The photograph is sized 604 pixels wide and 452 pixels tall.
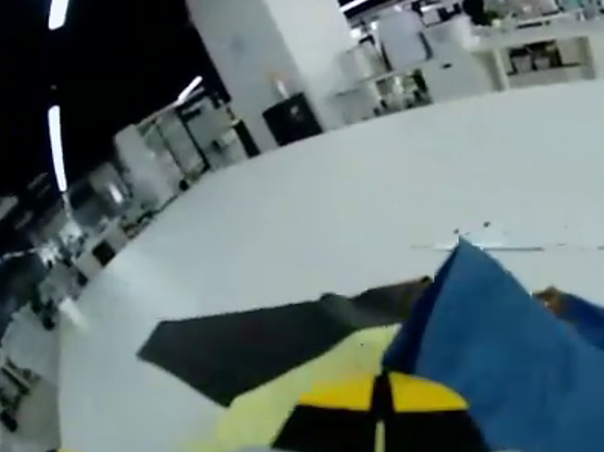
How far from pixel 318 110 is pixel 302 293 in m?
2.441

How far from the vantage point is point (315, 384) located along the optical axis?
0.249 metres

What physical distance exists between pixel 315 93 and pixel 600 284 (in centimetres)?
266.7

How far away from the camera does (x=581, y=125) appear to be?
331mm

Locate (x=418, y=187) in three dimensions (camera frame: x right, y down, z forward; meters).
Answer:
(0.165, -0.056, 0.436)

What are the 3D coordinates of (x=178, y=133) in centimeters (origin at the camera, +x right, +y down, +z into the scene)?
(-234.1, -164.3, 544.6)

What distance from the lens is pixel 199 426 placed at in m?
0.279

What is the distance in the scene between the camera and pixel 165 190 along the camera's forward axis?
5356mm

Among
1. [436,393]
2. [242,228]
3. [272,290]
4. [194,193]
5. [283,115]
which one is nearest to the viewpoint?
[436,393]

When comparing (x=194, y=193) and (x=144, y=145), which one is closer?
(x=194, y=193)

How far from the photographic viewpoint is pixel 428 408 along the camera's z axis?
0.076 metres

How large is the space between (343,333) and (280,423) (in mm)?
102

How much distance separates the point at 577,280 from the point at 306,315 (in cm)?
26.7

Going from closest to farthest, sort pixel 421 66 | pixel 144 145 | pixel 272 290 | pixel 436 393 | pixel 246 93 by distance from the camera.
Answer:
pixel 436 393 → pixel 272 290 → pixel 421 66 → pixel 246 93 → pixel 144 145

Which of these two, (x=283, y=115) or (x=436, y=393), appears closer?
(x=436, y=393)

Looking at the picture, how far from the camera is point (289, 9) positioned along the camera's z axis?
240.4 cm

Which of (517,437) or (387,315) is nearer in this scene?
(517,437)

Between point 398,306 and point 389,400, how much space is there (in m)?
0.196

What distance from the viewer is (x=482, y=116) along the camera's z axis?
542 millimetres

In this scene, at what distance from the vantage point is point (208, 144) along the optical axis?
5.186 meters

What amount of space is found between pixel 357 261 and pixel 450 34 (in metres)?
2.044

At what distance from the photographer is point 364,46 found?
7.163 ft

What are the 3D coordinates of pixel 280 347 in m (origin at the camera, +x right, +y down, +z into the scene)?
(-0.026, 0.124, 0.316)
